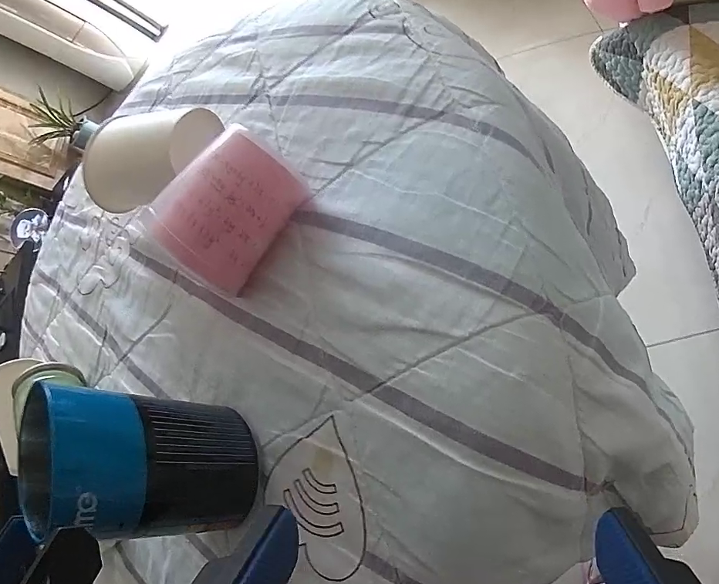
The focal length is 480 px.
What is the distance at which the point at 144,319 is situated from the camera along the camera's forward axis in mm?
307

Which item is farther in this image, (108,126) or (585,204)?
(585,204)

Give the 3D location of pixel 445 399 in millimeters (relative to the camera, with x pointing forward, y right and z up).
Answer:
(179, 33, -41)

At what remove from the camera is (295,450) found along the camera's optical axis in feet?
0.686

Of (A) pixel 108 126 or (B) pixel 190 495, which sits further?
(A) pixel 108 126

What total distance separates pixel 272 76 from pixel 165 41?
8.485ft

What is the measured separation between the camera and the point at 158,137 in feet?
0.868

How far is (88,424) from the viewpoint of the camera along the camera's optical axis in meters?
0.155

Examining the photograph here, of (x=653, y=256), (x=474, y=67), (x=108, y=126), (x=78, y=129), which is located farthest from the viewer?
(x=78, y=129)

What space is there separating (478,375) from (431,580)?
8.7 centimetres

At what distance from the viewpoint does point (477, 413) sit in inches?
6.81

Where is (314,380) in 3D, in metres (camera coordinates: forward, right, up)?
(0.213, -0.021, -0.039)

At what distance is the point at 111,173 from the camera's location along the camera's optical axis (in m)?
0.283

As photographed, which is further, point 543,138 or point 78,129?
point 78,129

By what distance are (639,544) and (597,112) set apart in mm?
1055

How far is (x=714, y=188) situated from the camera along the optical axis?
0.465 m

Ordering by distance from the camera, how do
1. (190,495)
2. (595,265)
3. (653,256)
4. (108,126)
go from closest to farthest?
(190,495) → (595,265) → (108,126) → (653,256)

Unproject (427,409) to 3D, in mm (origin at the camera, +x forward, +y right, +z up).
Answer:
(181, 26, -46)

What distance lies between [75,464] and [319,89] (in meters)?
0.229

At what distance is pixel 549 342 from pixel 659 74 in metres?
0.595

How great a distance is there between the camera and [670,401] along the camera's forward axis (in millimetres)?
224

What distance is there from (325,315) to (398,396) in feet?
0.175

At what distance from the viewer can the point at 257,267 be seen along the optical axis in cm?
25.2
